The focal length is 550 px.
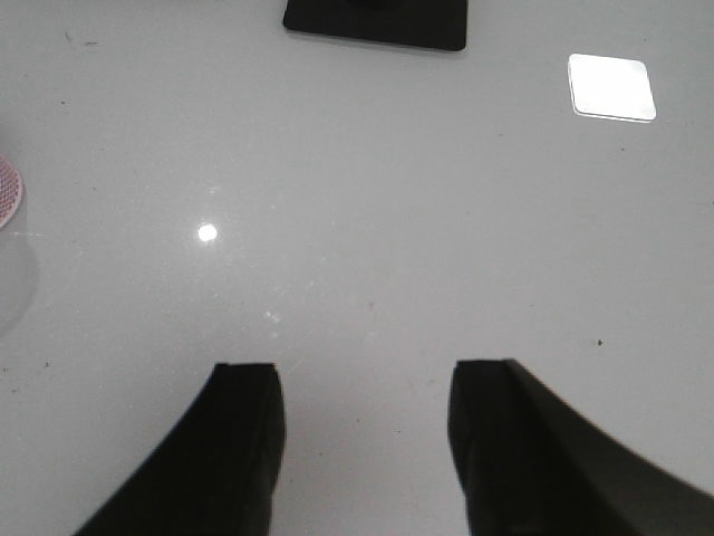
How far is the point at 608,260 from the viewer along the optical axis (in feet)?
1.280

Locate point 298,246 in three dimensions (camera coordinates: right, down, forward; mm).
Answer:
(-38, -6, 382)

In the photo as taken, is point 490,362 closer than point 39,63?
Yes

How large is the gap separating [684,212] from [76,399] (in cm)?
43.5

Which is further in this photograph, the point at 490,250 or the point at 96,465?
the point at 490,250

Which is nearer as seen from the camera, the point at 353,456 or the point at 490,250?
the point at 353,456

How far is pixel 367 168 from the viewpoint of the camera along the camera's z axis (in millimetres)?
419

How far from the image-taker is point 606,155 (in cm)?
43.8

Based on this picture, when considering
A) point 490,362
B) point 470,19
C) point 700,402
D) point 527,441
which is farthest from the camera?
point 470,19

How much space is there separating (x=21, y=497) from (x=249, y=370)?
268 millimetres

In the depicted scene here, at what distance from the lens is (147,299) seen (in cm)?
35.6

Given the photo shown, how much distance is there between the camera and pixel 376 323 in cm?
35.7

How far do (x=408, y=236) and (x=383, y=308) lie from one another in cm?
6.0

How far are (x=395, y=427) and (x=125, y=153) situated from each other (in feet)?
0.911

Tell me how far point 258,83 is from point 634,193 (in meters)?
0.309

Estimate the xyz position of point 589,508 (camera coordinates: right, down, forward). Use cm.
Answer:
(3.0, 3.3, 7.2)

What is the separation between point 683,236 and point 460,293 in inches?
6.93

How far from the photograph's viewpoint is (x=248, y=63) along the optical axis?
466mm

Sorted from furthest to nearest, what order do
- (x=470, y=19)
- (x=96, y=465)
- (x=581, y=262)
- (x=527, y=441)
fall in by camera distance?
(x=470, y=19) > (x=581, y=262) > (x=96, y=465) > (x=527, y=441)

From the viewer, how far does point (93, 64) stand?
455 millimetres

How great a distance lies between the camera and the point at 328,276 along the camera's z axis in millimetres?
372

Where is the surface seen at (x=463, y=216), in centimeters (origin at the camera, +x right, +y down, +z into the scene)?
(8.1, -2.9, 40.2)

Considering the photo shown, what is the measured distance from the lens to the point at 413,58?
48.0cm
